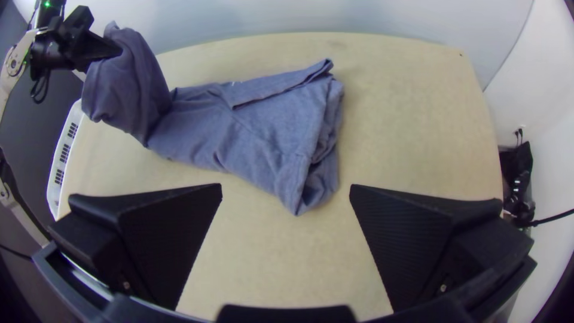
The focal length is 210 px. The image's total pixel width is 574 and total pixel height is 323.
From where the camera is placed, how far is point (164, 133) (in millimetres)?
325

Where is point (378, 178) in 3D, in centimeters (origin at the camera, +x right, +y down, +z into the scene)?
(12.2, 5.6, 25.4)

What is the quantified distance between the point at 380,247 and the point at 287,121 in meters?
0.221

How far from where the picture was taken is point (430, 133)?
0.261 meters

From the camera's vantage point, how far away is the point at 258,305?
0.687 ft

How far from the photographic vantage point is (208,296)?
222mm

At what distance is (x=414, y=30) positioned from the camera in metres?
0.426

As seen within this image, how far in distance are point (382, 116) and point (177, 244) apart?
0.300m

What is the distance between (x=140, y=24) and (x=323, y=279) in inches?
34.16

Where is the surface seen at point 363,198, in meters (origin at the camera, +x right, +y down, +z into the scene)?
(0.036, 0.029, 0.089)

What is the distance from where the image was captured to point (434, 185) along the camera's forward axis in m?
0.230

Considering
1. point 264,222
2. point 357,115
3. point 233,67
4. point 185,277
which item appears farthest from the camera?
point 233,67

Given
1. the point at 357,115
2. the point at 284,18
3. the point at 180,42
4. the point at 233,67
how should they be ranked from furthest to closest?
1. the point at 180,42
2. the point at 284,18
3. the point at 233,67
4. the point at 357,115

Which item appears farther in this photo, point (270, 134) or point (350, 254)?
point (270, 134)

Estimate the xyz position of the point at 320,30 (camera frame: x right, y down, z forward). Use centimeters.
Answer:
(9.2, -29.6, 51.0)

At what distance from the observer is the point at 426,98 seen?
284 millimetres

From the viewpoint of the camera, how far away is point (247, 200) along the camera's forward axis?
0.277 metres

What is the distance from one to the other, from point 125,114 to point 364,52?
16.86 inches

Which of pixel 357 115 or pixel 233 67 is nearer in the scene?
pixel 357 115

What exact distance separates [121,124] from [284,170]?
0.271m

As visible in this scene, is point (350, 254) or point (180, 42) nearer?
point (350, 254)

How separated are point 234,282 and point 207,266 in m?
0.048

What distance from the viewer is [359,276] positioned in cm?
20.6
